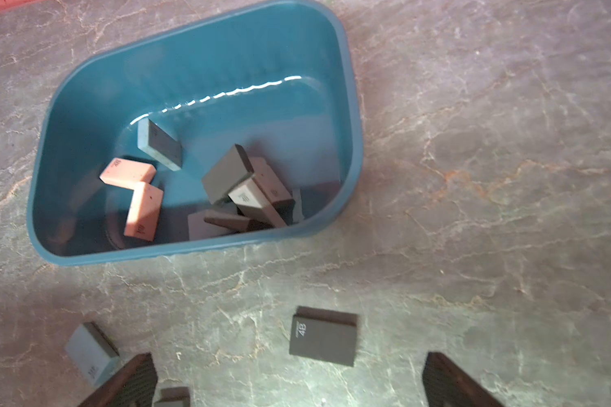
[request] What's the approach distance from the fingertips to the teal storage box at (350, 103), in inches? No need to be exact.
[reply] Roughly 4 in ahead of the tips.
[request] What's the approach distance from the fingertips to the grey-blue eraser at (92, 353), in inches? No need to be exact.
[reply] Roughly 4 in ahead of the tips.
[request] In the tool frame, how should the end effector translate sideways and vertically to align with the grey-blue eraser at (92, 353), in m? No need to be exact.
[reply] You'd move 0.16 m to the left and 0.11 m down.
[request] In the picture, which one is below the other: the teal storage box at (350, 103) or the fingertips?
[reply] In the picture, the fingertips are below the teal storage box at (350, 103).
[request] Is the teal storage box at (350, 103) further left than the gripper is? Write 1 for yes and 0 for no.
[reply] 0
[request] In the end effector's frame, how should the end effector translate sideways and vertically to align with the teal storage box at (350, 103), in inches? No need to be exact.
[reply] Aligning the claw with the teal storage box at (350, 103) in gripper coordinates takes 1 in to the right and 3 in up.
